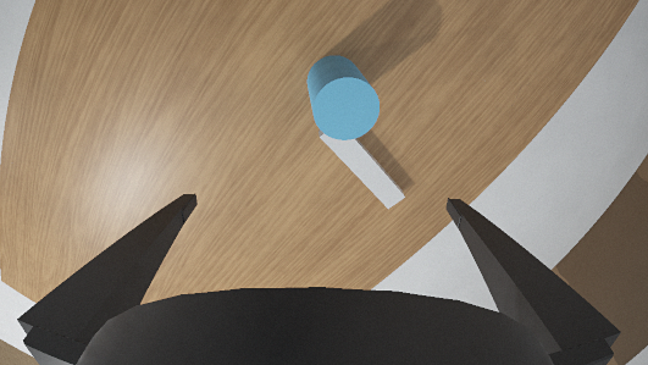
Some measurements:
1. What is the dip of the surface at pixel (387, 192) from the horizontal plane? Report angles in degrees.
0°
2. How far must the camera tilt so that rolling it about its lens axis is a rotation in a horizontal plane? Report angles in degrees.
35°
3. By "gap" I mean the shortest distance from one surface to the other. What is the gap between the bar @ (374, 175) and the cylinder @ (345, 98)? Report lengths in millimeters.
7 mm
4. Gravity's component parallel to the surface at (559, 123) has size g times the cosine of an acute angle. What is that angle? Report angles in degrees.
90°
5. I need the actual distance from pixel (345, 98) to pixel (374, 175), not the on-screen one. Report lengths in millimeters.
85 mm
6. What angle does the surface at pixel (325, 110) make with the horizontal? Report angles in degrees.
0°
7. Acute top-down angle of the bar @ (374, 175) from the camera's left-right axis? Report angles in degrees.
51°
